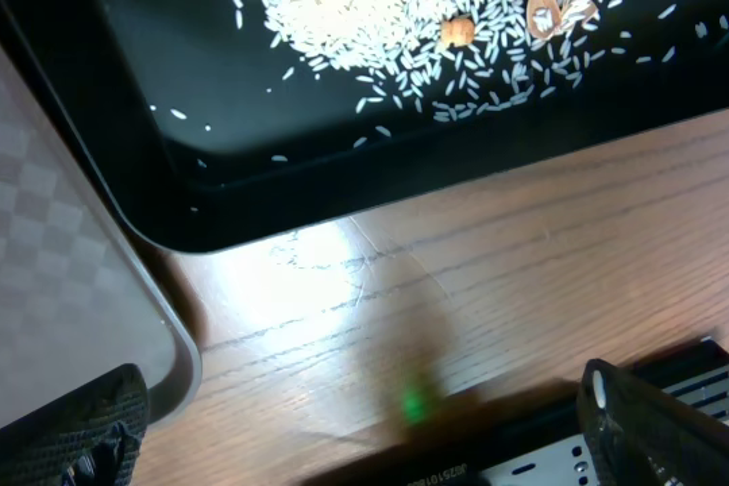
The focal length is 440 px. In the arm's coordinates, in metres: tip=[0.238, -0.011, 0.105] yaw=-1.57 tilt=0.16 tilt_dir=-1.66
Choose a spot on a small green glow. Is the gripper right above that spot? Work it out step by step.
Small green glow: at (415, 401)
Where the gripper would land: (315, 206)
Error right in the picture ≈ 0.059 m
Error up in the picture ≈ -0.137 m
Picture right, in the arm's axes = (cos(yaw), sin(yaw)) = (cos(-1.57), sin(-1.57)) = (0.001, -1.000)
Picture up, in the arm's axes = (-sin(yaw), cos(yaw)) = (1.000, 0.001)
Move = error right * picture right + error up * picture up = 0.059 * (0.001, -1.000) + (-0.137) * (1.000, 0.001) = (-0.137, -0.059) m
Goal = tip + move = (0.238, -0.011) + (-0.137, -0.059) = (0.101, -0.070) m
Length of the move = sqrt((-0.137)^2 + (-0.059)^2) = 0.149 m
Lined up (within 0.02 m)? 0.149 >= 0.02, so no
